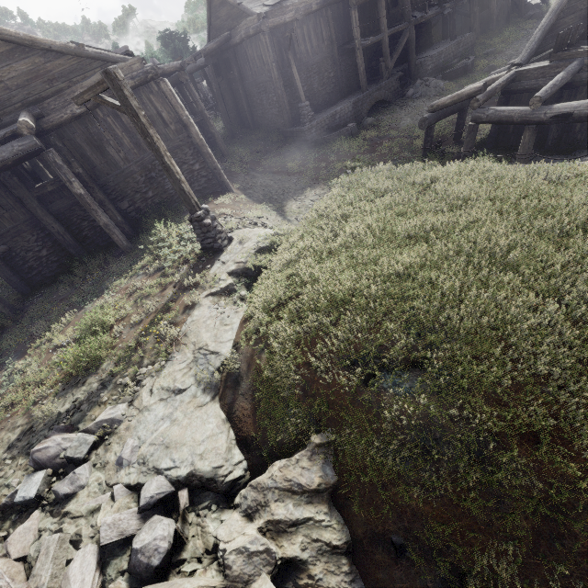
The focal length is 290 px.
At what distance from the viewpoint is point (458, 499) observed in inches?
130

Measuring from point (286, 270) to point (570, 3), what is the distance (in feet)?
57.5

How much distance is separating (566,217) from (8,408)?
37.4 feet

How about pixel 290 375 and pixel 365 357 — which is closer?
pixel 365 357

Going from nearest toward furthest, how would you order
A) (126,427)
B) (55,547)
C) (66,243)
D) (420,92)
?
(55,547) → (126,427) → (66,243) → (420,92)

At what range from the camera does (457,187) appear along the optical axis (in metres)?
5.88

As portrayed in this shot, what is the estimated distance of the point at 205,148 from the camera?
43.9ft

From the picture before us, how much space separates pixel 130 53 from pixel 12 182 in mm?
6703

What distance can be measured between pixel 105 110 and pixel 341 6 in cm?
1747

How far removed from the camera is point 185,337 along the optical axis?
6.57m

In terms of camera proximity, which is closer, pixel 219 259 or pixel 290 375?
pixel 290 375

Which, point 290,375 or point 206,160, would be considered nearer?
point 290,375

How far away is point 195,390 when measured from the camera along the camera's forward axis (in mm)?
5582

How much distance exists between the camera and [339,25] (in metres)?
19.6

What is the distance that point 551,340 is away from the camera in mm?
3523

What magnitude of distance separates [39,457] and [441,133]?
20.9 metres

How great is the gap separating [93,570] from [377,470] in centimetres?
385

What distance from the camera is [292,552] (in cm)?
364

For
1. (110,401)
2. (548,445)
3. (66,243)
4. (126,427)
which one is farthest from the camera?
(66,243)

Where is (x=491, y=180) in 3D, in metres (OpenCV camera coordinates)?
(3.90, -2.24, 5.82)

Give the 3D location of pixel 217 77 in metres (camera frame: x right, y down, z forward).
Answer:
(-6.47, -18.25, 24.80)

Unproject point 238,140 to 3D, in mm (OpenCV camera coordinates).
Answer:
(-4272, -11826, 22594)

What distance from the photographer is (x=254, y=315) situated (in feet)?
20.6
